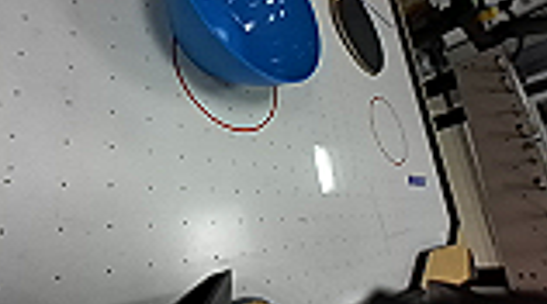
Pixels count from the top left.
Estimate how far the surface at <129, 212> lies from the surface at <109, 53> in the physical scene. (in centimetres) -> Approx. 11.3 cm
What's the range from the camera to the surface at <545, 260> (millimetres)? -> Approx. 1520 mm
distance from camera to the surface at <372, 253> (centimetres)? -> Approx. 39.3 cm
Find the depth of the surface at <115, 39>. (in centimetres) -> Approx. 22.9 cm
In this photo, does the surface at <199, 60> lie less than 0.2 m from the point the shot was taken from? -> No
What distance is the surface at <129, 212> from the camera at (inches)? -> Approx. 8.0 in
